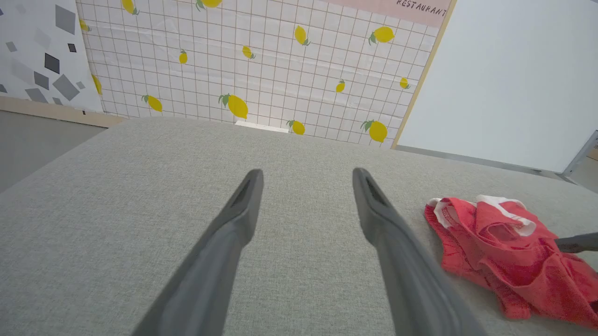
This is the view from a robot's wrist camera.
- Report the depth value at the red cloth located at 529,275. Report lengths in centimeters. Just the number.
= 17.9
